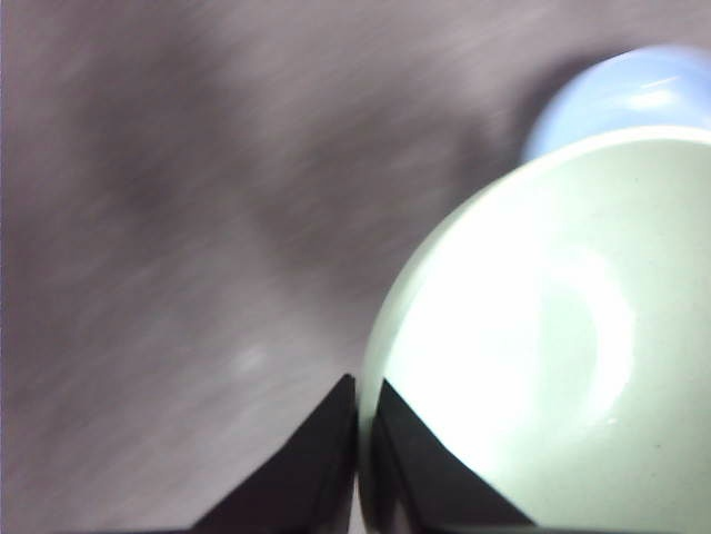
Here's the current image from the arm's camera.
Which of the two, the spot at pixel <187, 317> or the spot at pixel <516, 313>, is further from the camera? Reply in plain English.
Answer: Comparing how far the spot at pixel <187, 317> and the spot at pixel <516, 313> are from the camera, the farther is the spot at pixel <187, 317>.
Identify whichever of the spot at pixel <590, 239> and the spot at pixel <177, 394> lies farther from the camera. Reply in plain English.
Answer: Looking at the spot at pixel <590, 239> and the spot at pixel <177, 394>, the one further back is the spot at pixel <177, 394>.
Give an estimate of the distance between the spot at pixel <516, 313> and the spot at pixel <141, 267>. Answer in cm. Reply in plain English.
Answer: The actual distance between the spot at pixel <516, 313> and the spot at pixel <141, 267> is close to 16.7 cm.
